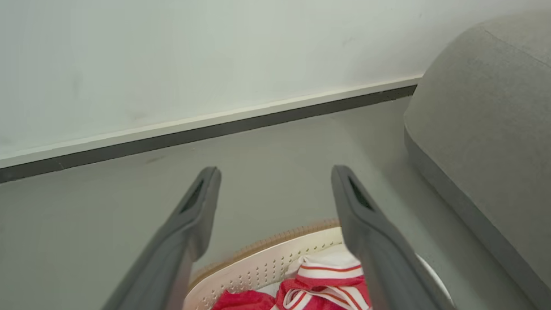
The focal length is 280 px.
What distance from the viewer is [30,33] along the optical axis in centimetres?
40.5

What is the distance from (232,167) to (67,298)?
1.230ft

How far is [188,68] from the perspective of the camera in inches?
21.43

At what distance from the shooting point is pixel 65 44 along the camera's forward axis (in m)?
0.436

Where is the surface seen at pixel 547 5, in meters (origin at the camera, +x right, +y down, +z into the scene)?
(0.787, -0.433, 0.764)

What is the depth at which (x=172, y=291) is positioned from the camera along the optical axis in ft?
0.217

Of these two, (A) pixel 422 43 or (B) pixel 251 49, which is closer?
(B) pixel 251 49

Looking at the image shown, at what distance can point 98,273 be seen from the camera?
1.501 feet

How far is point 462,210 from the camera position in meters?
0.503

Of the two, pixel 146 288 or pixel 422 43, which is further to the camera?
pixel 422 43

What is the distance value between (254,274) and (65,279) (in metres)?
0.334

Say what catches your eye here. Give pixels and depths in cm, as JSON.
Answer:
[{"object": "clothing", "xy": [323, 302], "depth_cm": 33.5}]

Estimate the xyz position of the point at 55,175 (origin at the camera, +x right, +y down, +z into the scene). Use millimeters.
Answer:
(-480, 46, 581)

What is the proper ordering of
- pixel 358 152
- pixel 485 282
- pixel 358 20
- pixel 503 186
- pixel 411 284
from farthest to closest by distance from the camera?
pixel 358 152 → pixel 358 20 → pixel 485 282 → pixel 503 186 → pixel 411 284

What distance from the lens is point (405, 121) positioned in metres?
0.583

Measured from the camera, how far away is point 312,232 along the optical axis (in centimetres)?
37.3

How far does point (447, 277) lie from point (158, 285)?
1.852ft

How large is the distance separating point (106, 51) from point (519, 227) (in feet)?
2.339
